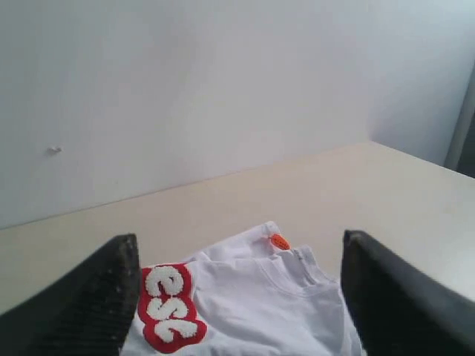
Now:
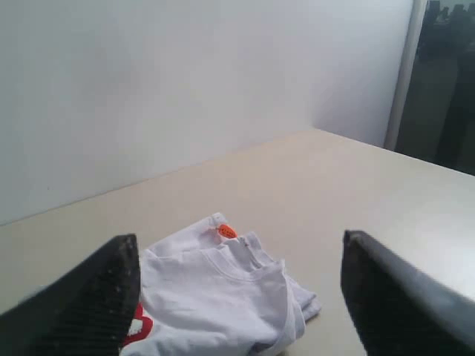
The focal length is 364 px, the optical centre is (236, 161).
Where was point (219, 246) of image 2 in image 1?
[272, 257]
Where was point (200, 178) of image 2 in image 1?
[252, 184]
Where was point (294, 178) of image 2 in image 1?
[349, 192]
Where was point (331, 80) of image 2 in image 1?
[394, 93]
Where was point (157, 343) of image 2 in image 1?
[211, 349]
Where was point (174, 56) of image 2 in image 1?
[237, 62]
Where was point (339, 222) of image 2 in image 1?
[398, 244]
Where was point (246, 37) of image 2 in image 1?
[310, 45]
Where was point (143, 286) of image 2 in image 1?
[195, 289]
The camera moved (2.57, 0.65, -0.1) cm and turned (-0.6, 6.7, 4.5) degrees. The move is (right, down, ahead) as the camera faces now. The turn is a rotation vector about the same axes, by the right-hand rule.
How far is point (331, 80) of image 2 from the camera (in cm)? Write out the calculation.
In image 1: (394, 93)
Lens distortion: small
Without the rotation = (394, 93) rotated by (0.6, -6.7, -4.5) degrees = (340, 82)
Shift in x = 340 - 331 = 9 px, too small to triangulate
Estimated depth ~ 112.7 cm
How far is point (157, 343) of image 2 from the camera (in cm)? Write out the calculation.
In image 1: (211, 349)
Lens distortion: small
Without the rotation = (211, 349) rotated by (0.6, -6.7, -4.5) degrees = (183, 350)
Shift in x = 183 - 157 = 26 px
Pixels from centre = 183 - 236 = -53 px
Depth = (focal length * move right - pixels from centre * move ahead) / shift = (364 * 2.57 - (-53) * (-0.1)) / 26 = (935.48 - 5.3) / 26 = 930.18 / 26 = 35.8 cm
